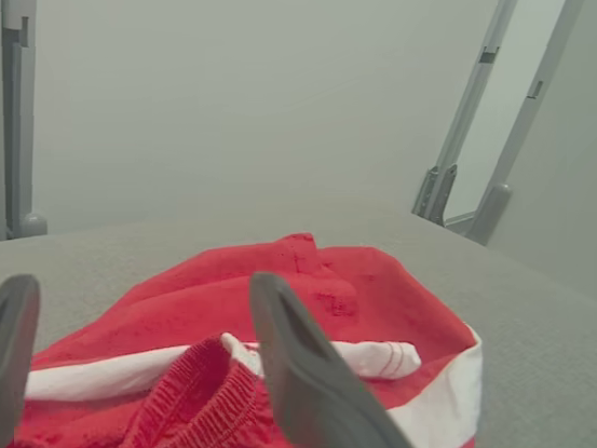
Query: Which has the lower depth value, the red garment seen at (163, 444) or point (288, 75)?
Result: red garment seen at (163, 444)
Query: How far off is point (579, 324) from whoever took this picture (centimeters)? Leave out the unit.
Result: 48.9
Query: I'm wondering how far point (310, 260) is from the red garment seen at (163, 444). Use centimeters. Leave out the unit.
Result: 19.9
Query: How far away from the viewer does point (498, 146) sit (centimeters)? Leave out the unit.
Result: 116.5
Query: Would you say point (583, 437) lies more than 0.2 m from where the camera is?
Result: yes
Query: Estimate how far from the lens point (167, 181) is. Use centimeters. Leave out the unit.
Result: 77.2
